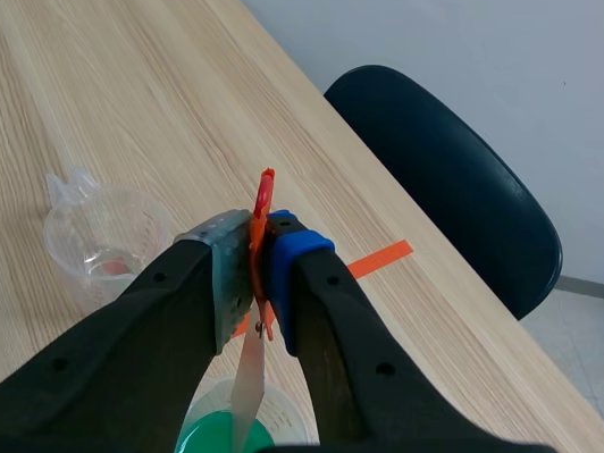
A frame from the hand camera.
At what distance from the camera does pixel (175, 260) appear? (Unit: inches)
By my estimate, pixel (175, 260) is 3.8in from the camera.

Work out how far the clip located at (262, 217) is from the camera's viewpoint. (Unit: inches)
The clip located at (262, 217) has a depth from the camera of 4.9in.

Tell me if pixel (366, 173) is beyond 41in from the camera. Return a boolean.
False

